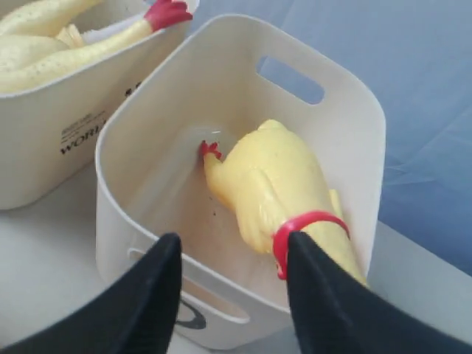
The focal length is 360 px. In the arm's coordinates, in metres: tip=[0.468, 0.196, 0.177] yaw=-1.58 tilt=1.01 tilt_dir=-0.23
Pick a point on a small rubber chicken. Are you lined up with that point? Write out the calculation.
Small rubber chicken: pixel (269, 181)
Spot straight below the gripper: (137, 351)
Gap right in the image ~ 0.051 m
Gap up in the image ~ 0.083 m
Image right, in the arm's axes = (cos(yaw), sin(yaw)) = (cos(-1.58), sin(-1.58)) = (-0.009, -1.000)
Image up, in the arm's axes = (-sin(yaw), cos(yaw)) = (1.000, -0.009)
Move = gap right * image right + gap up * image up = 0.051 * (-0.009, -1.000) + 0.083 * (1.000, -0.009) = (0.083, -0.052) m
New position = tip + move = (0.468, 0.196) + (0.083, -0.052) = (0.551, 0.144) m
Distance to move = sqrt(0.083**2 + (-0.052)**2) = 0.098 m
Lined up (within 0.02 m)? 0.098 >= 0.02, so no
